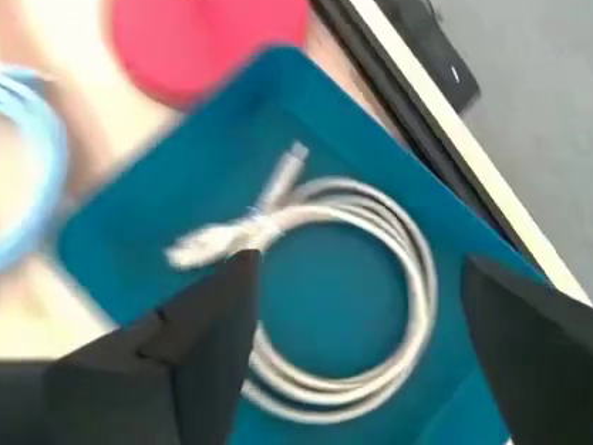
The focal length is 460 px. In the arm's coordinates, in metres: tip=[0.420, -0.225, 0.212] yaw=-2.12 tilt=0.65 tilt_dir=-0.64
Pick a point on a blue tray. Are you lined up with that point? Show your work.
Blue tray: at (334, 287)
Going straight down, the gripper lands at: (312, 306)
Error right in the picture ≈ 0.015 m
Error up in the picture ≈ 0.013 m
Picture right, in the arm's axes = (cos(yaw), sin(yaw)) = (cos(-2.12), sin(-2.12)) = (-0.522, -0.853)
Picture up, in the arm's axes = (-sin(yaw), cos(yaw)) = (0.853, -0.522)
Move = error right * picture right + error up * picture up = 0.015 * (-0.522, -0.853) + 0.013 * (0.853, -0.522) = (0.003, -0.020) m
Target = tip + move = (0.420, -0.225) + (0.003, -0.020) = (0.423, -0.245) m
Length of the move = sqrt(0.003^2 + (-0.020)^2) = 0.02022 m
Lined up (within 0.02 m)? 0.02022 >= 0.02, so no
